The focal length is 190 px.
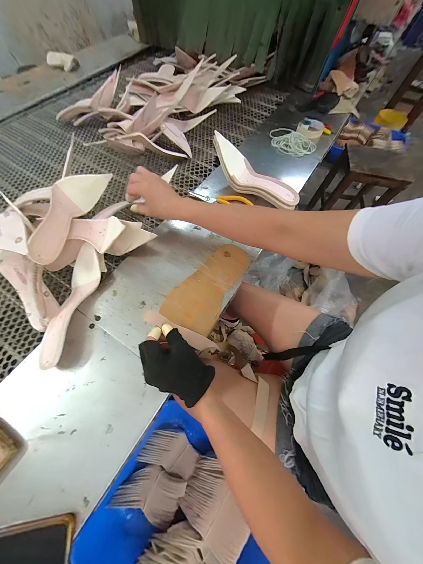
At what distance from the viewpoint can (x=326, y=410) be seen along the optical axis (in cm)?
27.6

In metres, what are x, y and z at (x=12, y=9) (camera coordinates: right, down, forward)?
(-1.057, -1.448, 1.003)

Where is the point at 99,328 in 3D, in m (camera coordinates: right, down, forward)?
(-0.206, 0.086, 0.347)

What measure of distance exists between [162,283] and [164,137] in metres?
0.443

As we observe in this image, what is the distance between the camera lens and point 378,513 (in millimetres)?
146

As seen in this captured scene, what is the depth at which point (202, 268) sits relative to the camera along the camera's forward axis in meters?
0.400

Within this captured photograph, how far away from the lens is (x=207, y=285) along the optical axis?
385mm

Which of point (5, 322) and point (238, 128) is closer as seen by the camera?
point (5, 322)

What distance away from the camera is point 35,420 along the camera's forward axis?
0.286 m

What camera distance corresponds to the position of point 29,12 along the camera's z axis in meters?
1.064

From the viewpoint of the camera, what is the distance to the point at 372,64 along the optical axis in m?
0.720

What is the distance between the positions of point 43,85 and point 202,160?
0.743 metres

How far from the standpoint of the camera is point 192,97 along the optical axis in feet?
2.060

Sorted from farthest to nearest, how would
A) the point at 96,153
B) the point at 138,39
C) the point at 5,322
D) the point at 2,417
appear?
1. the point at 138,39
2. the point at 96,153
3. the point at 5,322
4. the point at 2,417

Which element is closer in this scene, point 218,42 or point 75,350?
point 75,350

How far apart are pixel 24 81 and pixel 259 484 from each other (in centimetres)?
135.7

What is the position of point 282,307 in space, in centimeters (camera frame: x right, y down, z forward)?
(19.2, 6.8, 51.1)

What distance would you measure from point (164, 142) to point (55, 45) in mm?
1527

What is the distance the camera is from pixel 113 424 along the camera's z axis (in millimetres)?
290

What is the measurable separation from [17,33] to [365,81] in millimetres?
1833

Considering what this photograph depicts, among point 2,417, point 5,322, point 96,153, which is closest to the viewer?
point 2,417

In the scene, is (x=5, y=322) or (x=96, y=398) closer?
(x=96, y=398)

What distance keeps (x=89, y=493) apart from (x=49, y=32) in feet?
7.161
